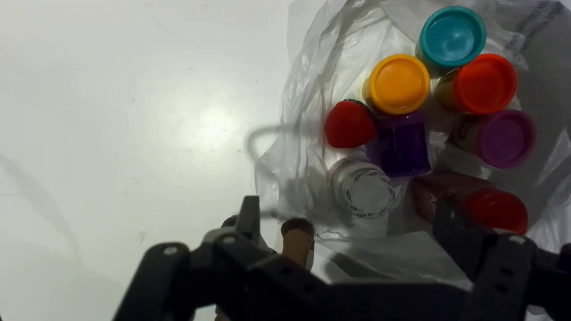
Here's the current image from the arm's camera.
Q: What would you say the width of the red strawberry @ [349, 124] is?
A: 4.5 cm
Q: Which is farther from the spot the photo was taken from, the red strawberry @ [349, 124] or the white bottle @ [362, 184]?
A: The red strawberry
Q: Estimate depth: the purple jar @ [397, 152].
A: 30.3 cm
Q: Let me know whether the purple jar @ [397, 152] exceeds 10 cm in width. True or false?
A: False
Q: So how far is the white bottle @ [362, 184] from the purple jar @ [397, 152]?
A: 6.8 cm
